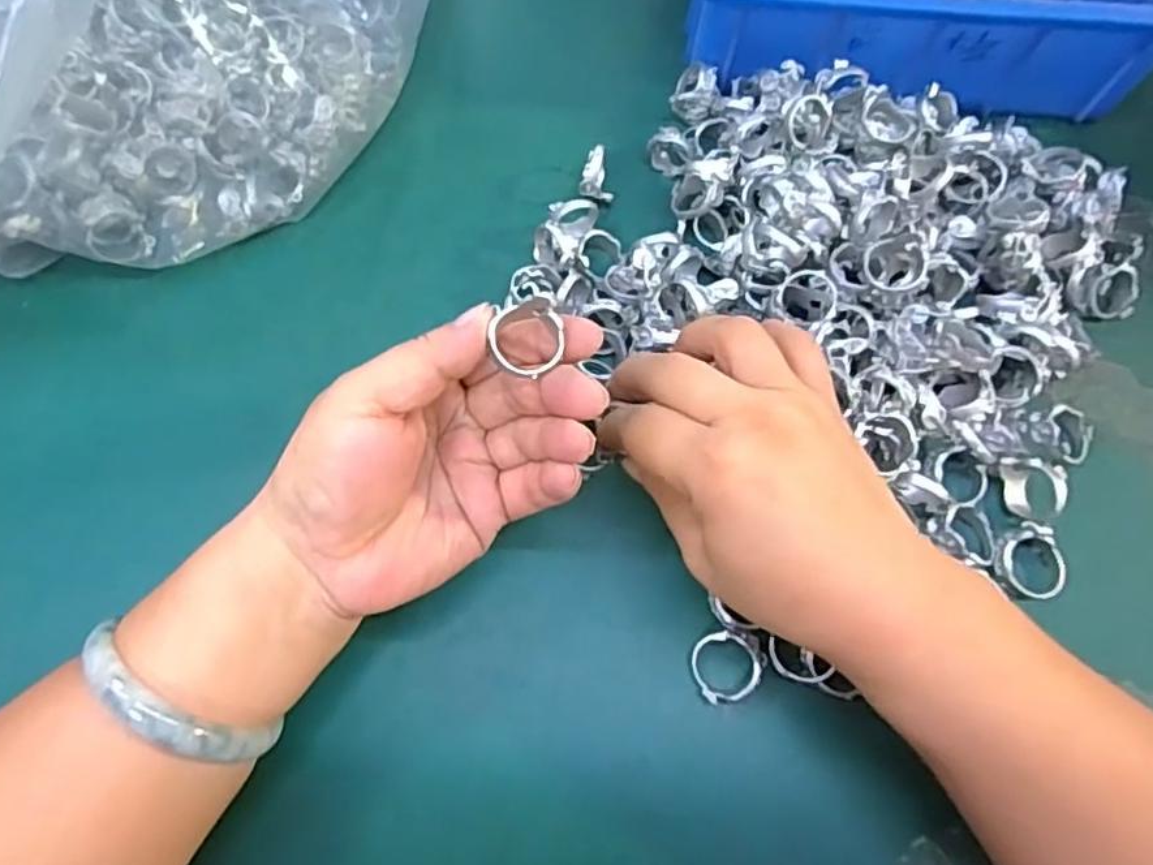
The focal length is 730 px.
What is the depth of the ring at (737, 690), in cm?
27.6
